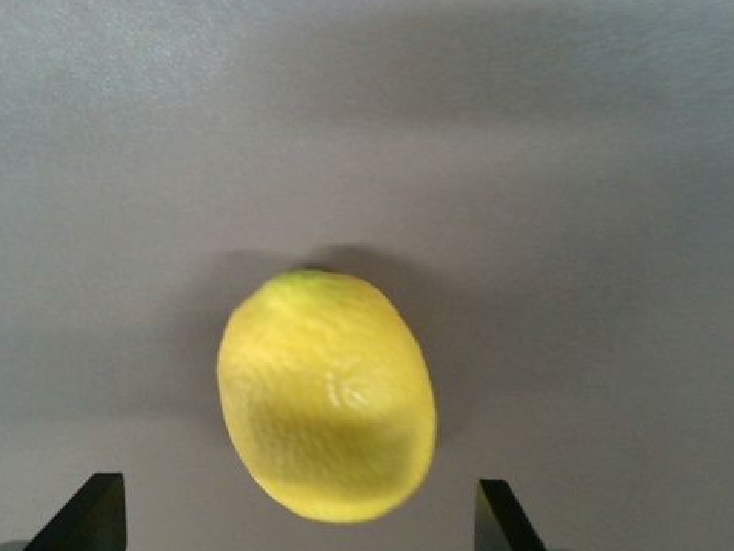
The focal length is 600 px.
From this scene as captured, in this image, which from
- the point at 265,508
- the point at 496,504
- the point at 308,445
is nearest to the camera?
the point at 496,504

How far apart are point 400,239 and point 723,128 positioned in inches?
4.21

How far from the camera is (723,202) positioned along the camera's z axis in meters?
0.200

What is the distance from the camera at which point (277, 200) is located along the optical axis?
0.196m

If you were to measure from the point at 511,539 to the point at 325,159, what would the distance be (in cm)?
12.3

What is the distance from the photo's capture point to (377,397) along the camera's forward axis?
16.4 cm

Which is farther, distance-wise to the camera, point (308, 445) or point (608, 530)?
point (608, 530)

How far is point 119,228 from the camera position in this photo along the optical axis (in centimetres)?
19.7

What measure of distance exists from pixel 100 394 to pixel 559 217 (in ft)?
0.579

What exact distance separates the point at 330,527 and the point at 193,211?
139 mm

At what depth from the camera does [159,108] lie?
0.184m

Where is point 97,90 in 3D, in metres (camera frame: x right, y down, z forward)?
(-0.084, -0.058, 0.182)

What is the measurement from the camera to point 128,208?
0.195 metres

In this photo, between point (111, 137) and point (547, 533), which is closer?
point (111, 137)

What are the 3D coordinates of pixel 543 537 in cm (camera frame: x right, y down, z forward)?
(7.3, 10.8, 24.7)

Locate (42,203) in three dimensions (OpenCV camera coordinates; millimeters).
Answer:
(-108, -24, 193)

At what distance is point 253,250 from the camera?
0.202 m

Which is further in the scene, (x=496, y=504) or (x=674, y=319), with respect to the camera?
(x=674, y=319)

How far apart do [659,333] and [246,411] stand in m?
0.147

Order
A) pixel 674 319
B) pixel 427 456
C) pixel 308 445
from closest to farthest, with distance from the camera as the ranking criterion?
1. pixel 308 445
2. pixel 427 456
3. pixel 674 319

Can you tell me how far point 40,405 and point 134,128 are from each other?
0.113 metres

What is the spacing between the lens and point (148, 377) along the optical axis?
8.53 inches

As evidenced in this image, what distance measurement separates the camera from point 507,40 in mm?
181
